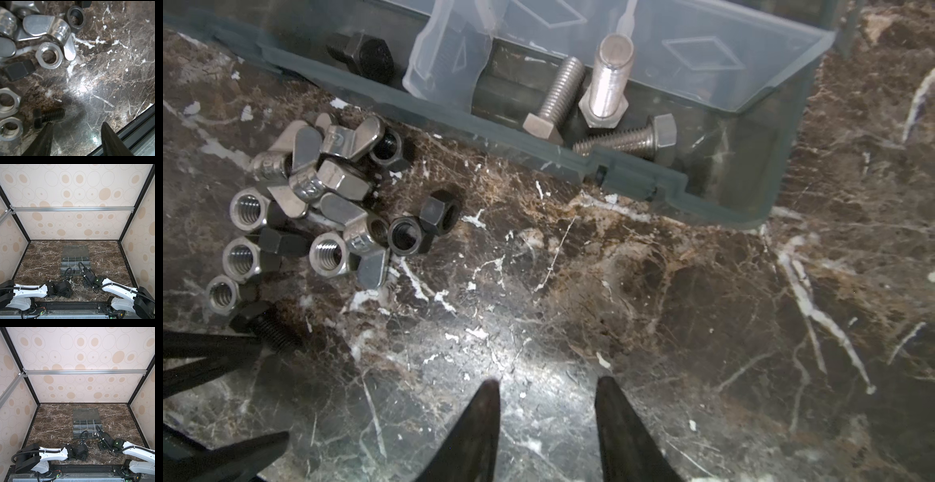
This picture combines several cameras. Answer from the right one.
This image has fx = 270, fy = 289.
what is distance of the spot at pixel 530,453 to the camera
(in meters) 0.155
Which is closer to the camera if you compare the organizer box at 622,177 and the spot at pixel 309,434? organizer box at 622,177
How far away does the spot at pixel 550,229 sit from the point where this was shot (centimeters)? 15.8
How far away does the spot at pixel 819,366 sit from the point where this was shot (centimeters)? 14.6
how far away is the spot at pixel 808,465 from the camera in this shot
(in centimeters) 14.4
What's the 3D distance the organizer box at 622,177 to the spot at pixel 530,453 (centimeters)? 15.0
